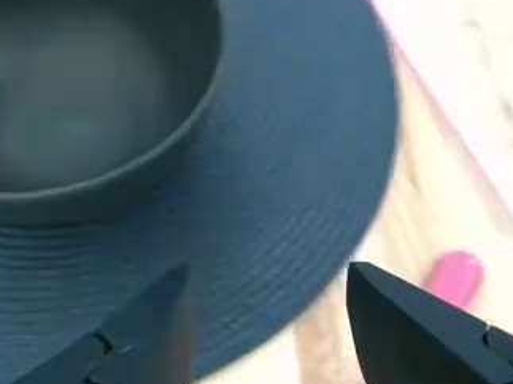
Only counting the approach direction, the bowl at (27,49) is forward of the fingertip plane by 16.6 centimeters.
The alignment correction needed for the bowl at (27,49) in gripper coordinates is 10.6 centimeters to the left and 3.4 centimeters up.
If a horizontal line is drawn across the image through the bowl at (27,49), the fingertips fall below it.
